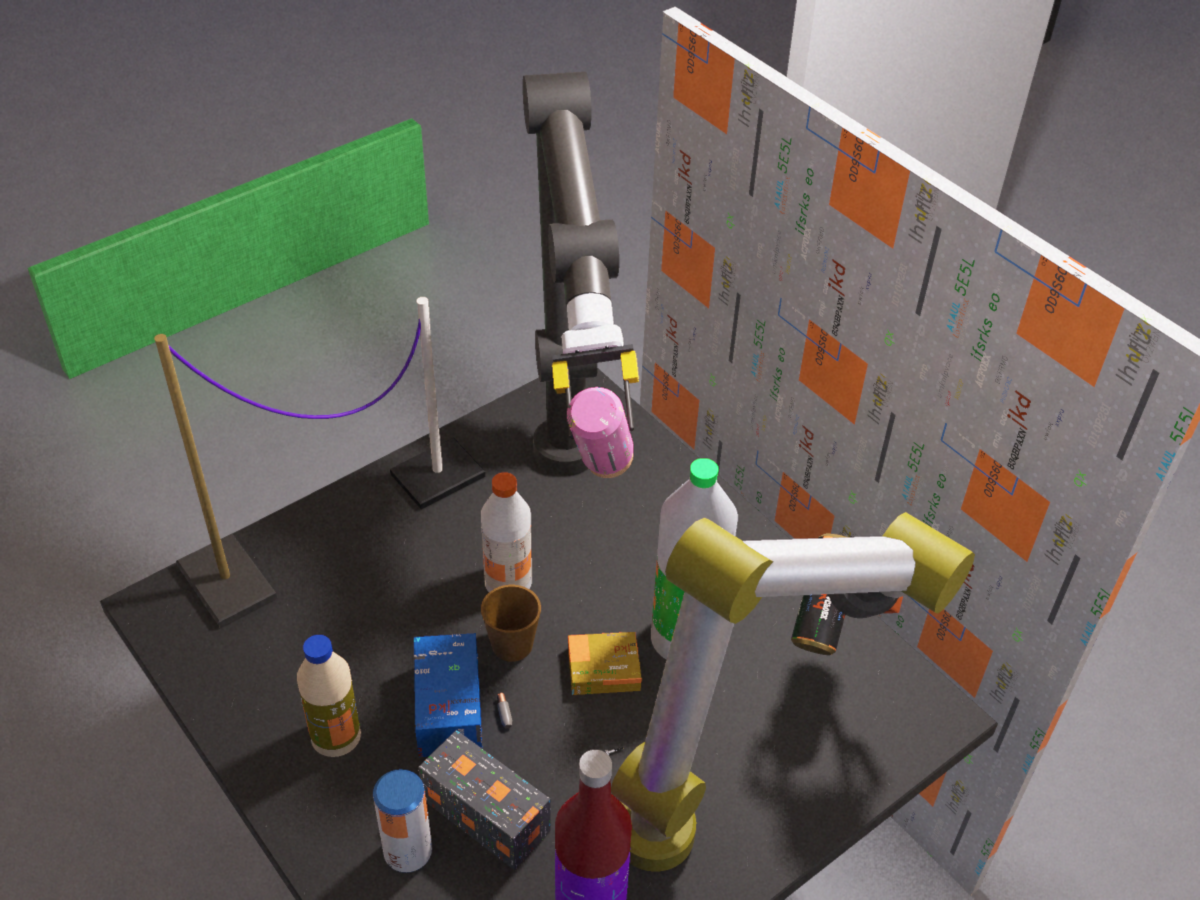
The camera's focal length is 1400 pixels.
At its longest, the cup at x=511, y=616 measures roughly 0.09 metres.
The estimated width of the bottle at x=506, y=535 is 0.06 metres.
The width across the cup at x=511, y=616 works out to 0.07 metres.
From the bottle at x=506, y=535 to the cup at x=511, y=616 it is 0.11 metres.
